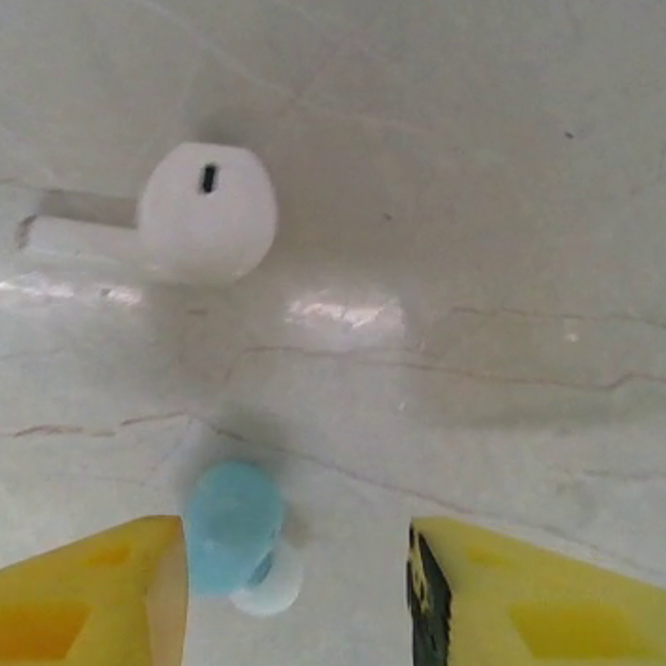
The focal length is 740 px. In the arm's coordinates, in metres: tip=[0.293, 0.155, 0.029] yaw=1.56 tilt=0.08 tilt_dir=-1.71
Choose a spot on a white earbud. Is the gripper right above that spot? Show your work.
White earbud: at (206, 208)
Going straight down, the gripper lands at: (304, 455)
Error right in the picture ≈ -0.010 m
Error up in the picture ≈ 0.043 m
Picture right, in the arm's axes = (cos(yaw), sin(yaw)) = (cos(1.56), sin(1.56)) = (0.011, 1.000)
Picture up, in the arm's axes = (-sin(yaw), cos(yaw)) = (-1.000, 0.011)
Move = error right · picture right + error up · picture up = -0.010 · (0.011, 1.000) + 0.043 · (-1.000, 0.011) = (-0.043, -0.010) m
Target = tip + move = (0.293, 0.155) + (-0.043, -0.010) = (0.250, 0.145) m
Length of the move = √((-0.043)² + (-0.010)²) = 0.044 m
Lined up (within 0.02 m)? 0.044 ≥ 0.02, so no
